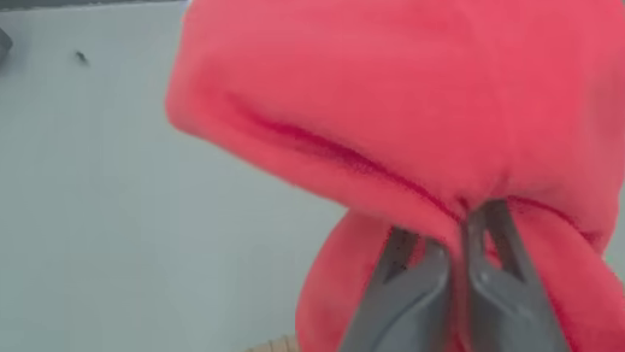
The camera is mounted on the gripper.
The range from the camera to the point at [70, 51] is 55 centimeters.
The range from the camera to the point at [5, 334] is 44 centimeters.
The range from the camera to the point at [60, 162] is 50 centimeters.
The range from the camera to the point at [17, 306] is 45 centimeters.
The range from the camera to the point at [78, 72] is 54 centimeters.
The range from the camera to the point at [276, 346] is 28 centimeters.
